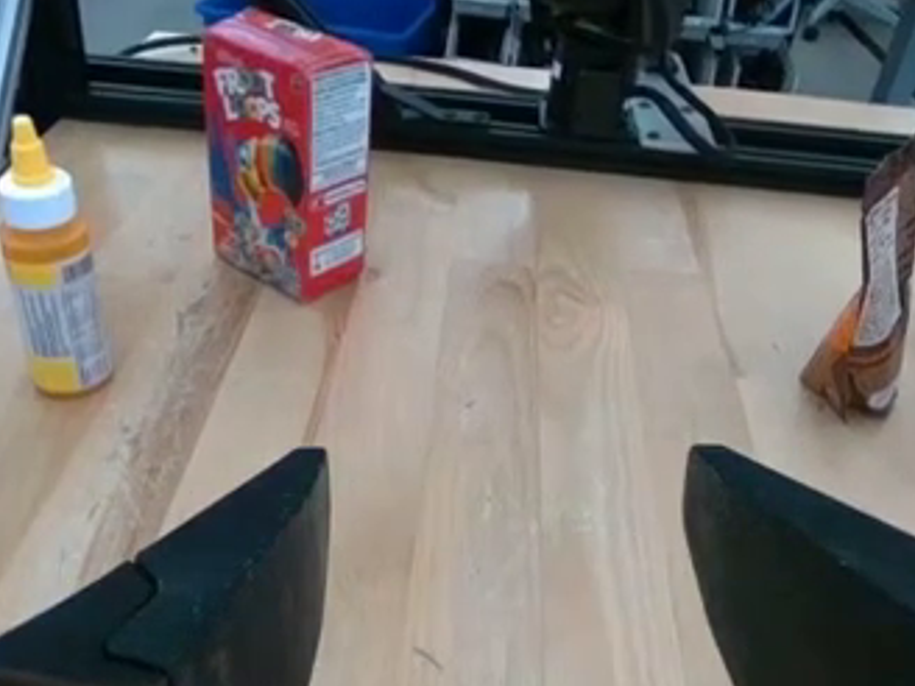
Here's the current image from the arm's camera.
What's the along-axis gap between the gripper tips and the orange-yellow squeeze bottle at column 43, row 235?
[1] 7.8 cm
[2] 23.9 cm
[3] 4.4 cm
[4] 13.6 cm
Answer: 2
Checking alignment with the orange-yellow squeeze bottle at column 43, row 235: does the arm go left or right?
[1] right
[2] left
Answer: 2
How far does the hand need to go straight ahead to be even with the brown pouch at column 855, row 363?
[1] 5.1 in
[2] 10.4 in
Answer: 2
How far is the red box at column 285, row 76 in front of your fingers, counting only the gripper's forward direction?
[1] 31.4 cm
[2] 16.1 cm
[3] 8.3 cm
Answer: 1
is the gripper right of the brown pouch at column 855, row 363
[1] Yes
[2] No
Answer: 2
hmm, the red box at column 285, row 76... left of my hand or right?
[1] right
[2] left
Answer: 2
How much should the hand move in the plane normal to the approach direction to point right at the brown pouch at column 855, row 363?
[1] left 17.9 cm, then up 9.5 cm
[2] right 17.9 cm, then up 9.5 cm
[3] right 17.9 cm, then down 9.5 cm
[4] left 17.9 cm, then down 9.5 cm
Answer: 3
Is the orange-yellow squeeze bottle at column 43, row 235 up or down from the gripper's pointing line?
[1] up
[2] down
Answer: 2
